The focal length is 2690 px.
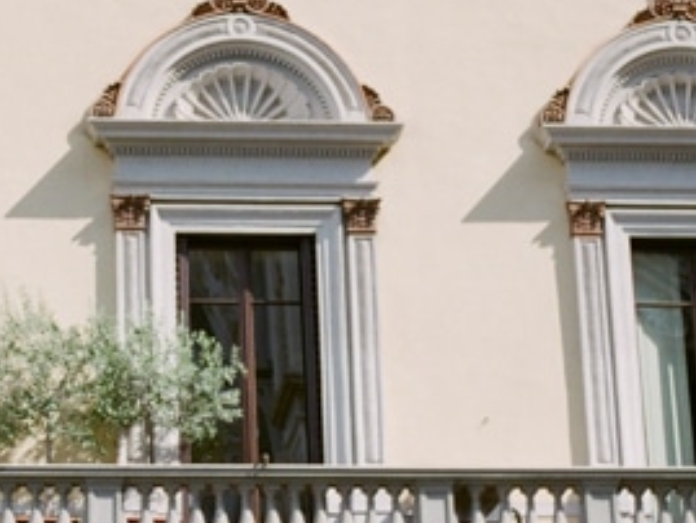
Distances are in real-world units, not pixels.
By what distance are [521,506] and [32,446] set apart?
3.77m

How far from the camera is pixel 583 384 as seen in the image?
71.3ft

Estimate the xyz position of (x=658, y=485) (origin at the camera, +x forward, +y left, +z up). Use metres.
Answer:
(20.60, -2.33, -1.68)

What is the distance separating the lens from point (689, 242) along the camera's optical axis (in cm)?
2243

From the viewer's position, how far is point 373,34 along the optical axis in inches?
889

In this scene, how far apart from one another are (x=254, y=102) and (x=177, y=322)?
206cm

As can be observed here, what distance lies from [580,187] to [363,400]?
259 cm

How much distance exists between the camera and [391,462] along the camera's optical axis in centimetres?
2127

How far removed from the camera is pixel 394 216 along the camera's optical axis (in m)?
22.0

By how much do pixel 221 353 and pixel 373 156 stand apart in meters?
2.13

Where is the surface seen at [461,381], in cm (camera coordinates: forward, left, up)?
(2164, -90, -96)

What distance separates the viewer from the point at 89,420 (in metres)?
20.6

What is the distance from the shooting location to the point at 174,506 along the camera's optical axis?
65.7 feet

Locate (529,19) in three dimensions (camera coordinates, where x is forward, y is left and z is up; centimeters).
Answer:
(2285, -153, 204)

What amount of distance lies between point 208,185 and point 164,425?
7.21 feet

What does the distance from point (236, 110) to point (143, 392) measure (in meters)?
2.82

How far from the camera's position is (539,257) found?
22094mm

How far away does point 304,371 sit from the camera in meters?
21.7
